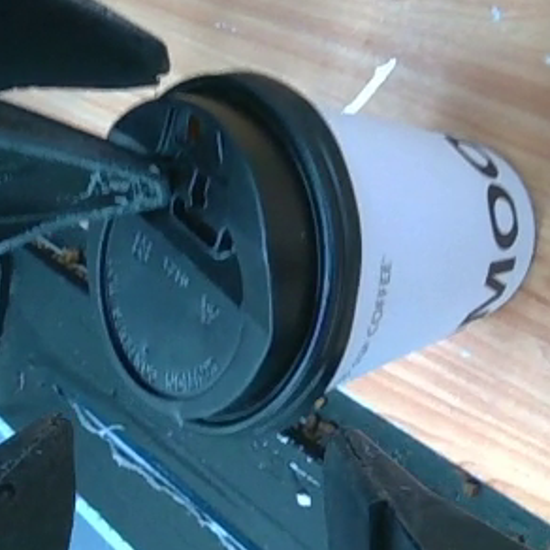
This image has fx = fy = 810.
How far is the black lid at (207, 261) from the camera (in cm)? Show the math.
Actual span ≈ 7.6 cm
Edge pixels: (189, 420), (227, 98)
Span in the image = √((227 - 189)² + (420 - 98)²) = 324 px
Depth = focal length × actual span / span in the image = 810 × 7.6 / 324 = 19.0 cm
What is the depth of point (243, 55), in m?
0.332
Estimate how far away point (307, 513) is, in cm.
34.7
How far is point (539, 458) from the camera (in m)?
0.266
